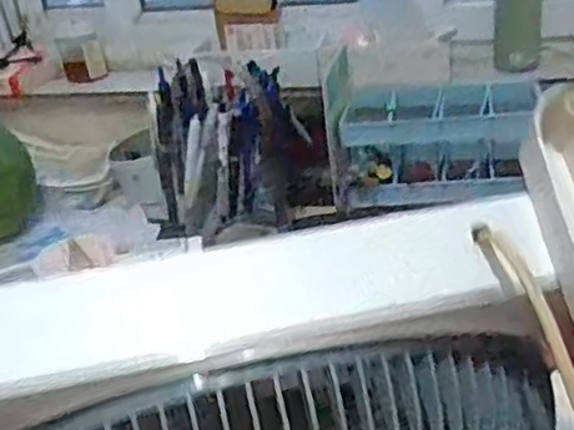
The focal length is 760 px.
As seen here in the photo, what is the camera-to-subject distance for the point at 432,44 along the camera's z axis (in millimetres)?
1057

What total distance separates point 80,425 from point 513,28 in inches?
36.14

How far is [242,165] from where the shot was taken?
905 millimetres

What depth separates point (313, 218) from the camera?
40.31 inches

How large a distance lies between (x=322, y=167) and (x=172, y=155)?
0.666 ft

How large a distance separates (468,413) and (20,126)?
101.9cm

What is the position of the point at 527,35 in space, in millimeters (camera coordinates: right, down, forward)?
(348, -258, 1089)

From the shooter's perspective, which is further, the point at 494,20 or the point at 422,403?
the point at 494,20

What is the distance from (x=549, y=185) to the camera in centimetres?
33.1

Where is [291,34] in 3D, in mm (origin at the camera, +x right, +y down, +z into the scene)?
(11, -281, 1227)

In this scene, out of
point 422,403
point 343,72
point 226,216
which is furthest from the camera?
point 343,72

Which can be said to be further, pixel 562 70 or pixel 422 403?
pixel 562 70

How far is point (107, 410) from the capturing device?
1.236 feet

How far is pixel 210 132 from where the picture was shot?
0.881 metres

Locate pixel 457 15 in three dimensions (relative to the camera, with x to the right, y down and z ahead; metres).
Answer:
(0.257, -0.297, 1.143)

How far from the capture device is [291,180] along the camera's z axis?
1.008 metres

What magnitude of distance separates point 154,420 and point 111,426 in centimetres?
2.0

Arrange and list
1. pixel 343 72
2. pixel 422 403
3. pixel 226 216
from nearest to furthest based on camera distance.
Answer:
pixel 422 403 < pixel 226 216 < pixel 343 72

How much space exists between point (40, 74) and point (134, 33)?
159 millimetres

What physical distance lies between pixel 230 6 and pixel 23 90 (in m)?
0.360

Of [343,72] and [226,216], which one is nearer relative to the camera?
[226,216]

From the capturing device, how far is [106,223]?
1.086 meters

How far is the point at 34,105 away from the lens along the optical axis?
1265 millimetres
